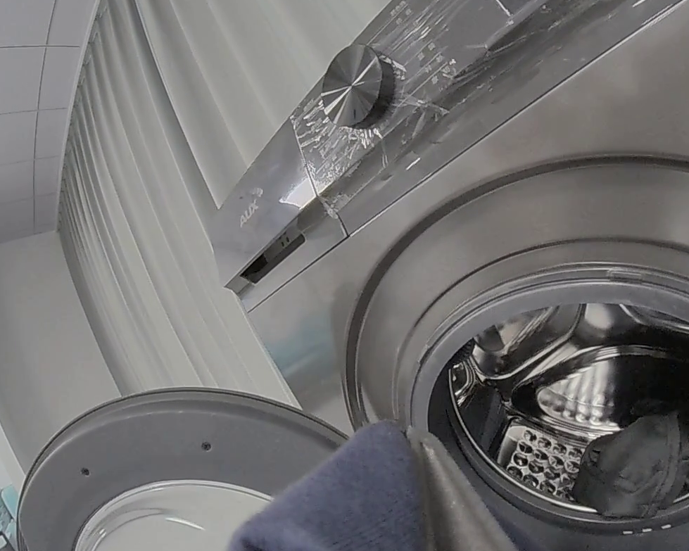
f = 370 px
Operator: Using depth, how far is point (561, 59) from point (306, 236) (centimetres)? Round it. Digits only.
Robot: 24
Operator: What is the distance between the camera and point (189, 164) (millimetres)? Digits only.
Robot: 1341
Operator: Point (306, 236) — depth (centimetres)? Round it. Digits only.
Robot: 33
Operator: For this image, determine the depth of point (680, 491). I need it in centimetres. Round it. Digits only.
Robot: 24
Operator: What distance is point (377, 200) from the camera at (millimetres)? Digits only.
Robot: 265
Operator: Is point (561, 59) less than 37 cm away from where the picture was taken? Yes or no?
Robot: yes
